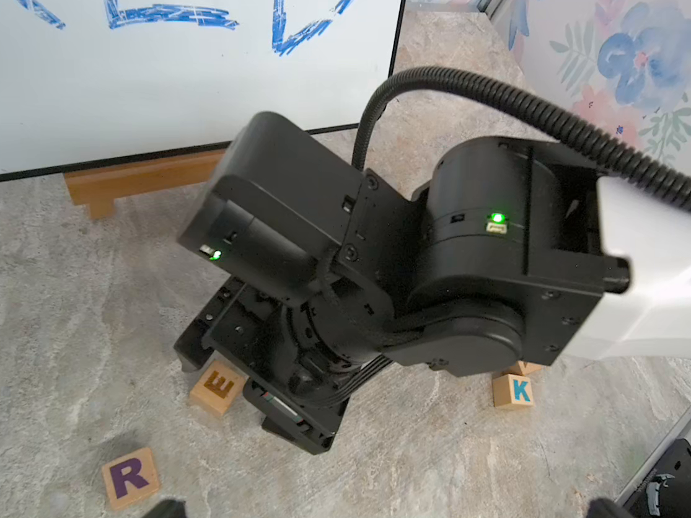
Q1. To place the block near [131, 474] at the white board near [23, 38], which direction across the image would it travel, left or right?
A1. Left

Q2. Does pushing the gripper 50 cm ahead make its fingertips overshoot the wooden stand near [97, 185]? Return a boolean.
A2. True

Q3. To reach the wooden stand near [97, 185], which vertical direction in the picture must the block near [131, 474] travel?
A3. Up

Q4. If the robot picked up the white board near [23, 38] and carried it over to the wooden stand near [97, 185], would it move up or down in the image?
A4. Down

